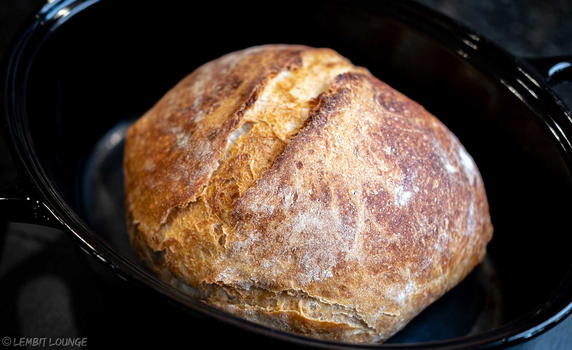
Edge to edge, the loaf of bread located at (304, 194) spans 22.0 cm.
The depth of the loaf of bread located at (304, 194) is 41.5 cm.
